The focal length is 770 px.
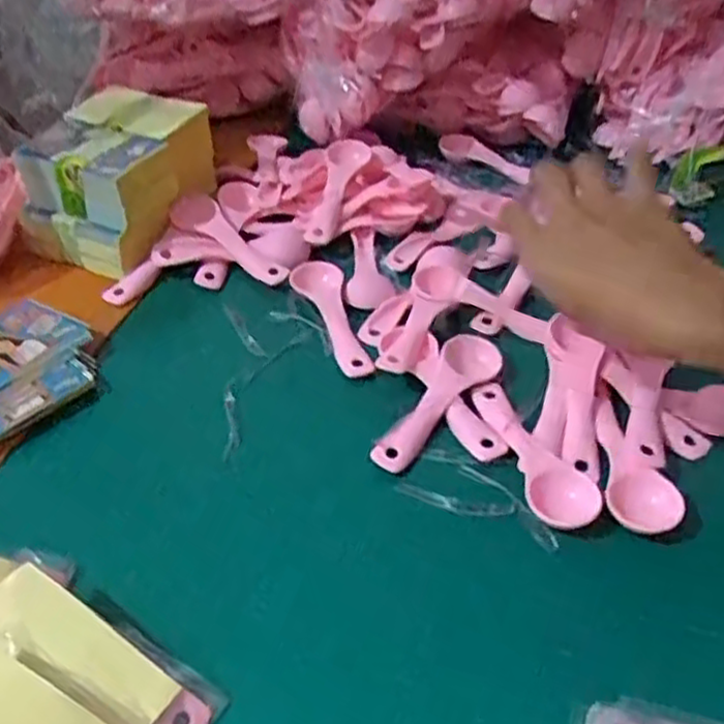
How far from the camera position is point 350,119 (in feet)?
2.088

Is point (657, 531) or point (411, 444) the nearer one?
point (657, 531)

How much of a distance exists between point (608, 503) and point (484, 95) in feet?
1.303

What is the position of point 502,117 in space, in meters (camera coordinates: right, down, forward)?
(0.119, -0.208, 0.651)

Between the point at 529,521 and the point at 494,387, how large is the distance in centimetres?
9.2

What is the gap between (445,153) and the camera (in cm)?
68.9

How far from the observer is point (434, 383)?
0.453 metres

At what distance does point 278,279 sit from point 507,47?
0.337 m

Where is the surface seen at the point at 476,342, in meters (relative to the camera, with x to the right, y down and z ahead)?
(0.071, -0.012, 0.475)

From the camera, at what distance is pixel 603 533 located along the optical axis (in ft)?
1.265

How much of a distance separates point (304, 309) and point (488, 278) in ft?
0.436

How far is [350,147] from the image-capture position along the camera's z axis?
24.20 inches

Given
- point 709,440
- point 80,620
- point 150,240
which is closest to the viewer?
point 80,620

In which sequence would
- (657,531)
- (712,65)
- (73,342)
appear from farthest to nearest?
1. (712,65)
2. (73,342)
3. (657,531)

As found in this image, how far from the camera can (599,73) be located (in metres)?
0.674

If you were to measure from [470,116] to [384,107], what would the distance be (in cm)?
8.0

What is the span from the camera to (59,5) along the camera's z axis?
638 mm

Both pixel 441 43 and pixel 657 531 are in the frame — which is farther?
pixel 441 43

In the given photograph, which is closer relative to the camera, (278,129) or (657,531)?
(657,531)

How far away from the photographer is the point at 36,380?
1.508ft

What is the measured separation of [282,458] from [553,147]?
0.378 meters

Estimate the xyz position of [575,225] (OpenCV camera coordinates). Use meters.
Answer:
(0.102, -0.065, 0.367)

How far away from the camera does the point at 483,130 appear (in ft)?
2.186
